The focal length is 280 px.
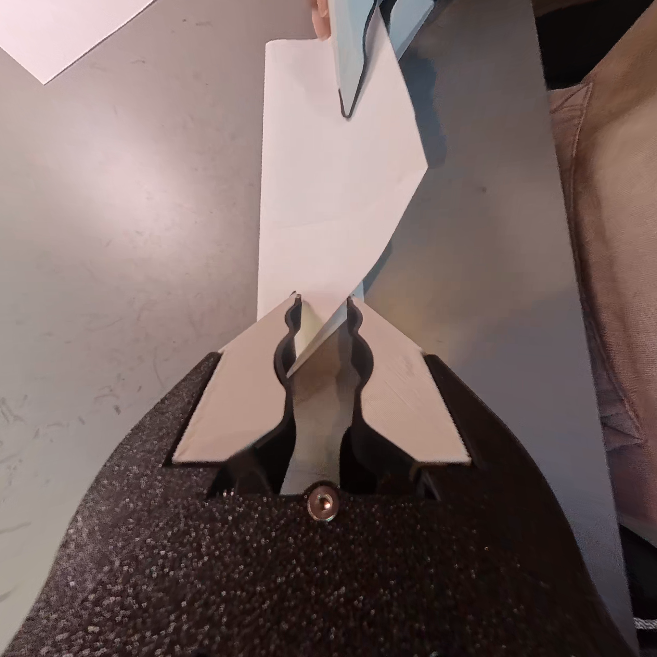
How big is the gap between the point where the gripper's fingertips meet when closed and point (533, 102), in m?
0.21

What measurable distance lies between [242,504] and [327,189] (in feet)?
0.62

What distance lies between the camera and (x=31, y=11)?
25.5 cm

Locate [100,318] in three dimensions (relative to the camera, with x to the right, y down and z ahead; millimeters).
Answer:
(-146, -6, 176)

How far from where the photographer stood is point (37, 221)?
0.646ft

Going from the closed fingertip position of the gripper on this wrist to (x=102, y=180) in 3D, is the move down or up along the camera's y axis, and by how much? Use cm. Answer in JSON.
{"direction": "up", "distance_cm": 9.5}

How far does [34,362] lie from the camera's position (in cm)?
17.1

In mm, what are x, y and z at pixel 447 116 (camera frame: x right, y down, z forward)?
(84, -150, 195)

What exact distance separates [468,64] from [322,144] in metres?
0.13

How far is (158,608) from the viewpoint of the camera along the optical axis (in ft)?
0.13

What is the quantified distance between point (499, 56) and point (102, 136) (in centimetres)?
30.6

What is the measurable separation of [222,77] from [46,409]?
0.874ft

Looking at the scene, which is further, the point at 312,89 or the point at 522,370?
the point at 312,89

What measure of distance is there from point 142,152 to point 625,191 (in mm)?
308

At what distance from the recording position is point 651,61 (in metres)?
0.15

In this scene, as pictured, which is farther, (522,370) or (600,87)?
(600,87)

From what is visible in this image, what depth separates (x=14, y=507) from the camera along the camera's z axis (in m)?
0.15

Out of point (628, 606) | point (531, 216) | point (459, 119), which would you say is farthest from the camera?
point (459, 119)

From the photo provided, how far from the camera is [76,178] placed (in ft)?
0.67

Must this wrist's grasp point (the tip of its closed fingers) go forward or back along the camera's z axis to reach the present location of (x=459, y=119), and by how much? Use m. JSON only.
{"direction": "forward", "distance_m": 0.041}

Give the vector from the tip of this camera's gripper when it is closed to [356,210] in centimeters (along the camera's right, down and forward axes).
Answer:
(1.9, -6.4, 3.0)

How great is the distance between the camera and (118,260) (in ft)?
0.61

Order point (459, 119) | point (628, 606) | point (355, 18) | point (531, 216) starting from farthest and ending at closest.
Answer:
point (459, 119)
point (531, 216)
point (355, 18)
point (628, 606)

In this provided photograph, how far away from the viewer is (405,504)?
0.170 feet

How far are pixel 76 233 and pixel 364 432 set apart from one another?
9.49 inches

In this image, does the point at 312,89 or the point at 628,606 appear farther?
the point at 312,89

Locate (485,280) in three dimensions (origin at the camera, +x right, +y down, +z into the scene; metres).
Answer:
(0.094, -0.029, 0.165)
